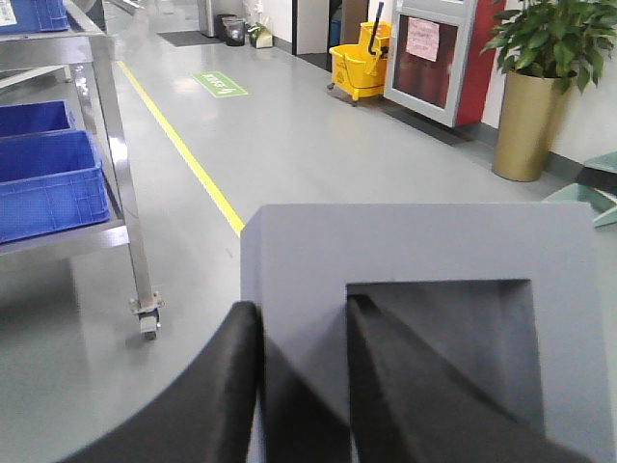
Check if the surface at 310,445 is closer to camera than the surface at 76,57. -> yes
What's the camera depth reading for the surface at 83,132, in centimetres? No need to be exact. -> 149cm
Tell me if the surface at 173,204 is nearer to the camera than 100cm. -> no
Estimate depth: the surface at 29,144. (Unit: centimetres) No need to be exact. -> 145cm
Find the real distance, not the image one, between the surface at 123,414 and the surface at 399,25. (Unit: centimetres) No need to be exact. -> 272cm
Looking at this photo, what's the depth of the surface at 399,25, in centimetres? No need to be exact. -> 306cm
